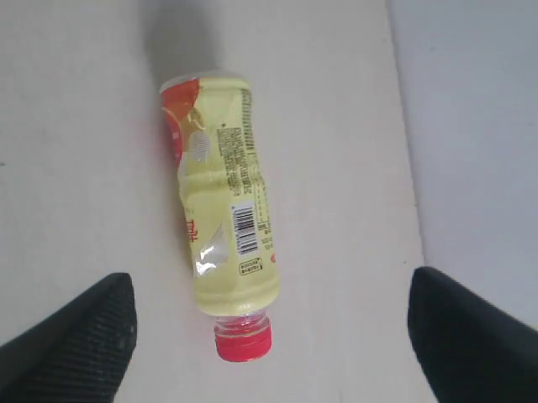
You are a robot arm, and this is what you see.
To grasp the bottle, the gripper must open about 6 cm.
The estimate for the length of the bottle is 19 cm.
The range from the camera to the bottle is 27 cm.
